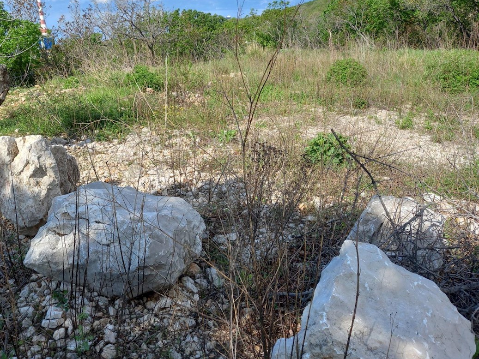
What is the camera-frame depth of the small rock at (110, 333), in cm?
200.6
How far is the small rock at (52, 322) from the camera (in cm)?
204.7
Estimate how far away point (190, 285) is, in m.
2.398
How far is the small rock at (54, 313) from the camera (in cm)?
209.2
